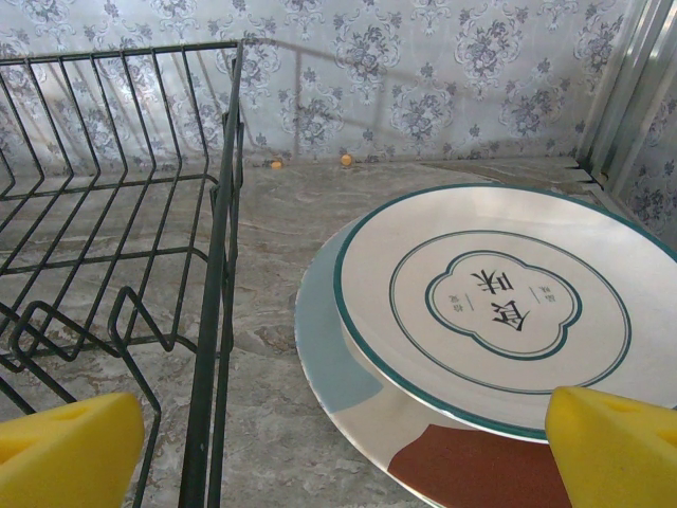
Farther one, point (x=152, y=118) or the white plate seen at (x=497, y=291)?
Comparing the white plate seen at (x=497, y=291) and point (x=152, y=118), the more distant object is point (x=152, y=118).

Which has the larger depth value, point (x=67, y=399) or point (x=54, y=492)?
Comparing point (x=54, y=492) and point (x=67, y=399), the more distant object is point (x=67, y=399).

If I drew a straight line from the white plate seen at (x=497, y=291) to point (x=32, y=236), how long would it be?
The straight-line distance between the white plate seen at (x=497, y=291) and point (x=32, y=236) is 37.7cm.

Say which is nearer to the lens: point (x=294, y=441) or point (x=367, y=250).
Of point (x=294, y=441) and point (x=367, y=250), the lower depth value goes to point (x=294, y=441).

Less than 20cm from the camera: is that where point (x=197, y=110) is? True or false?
false

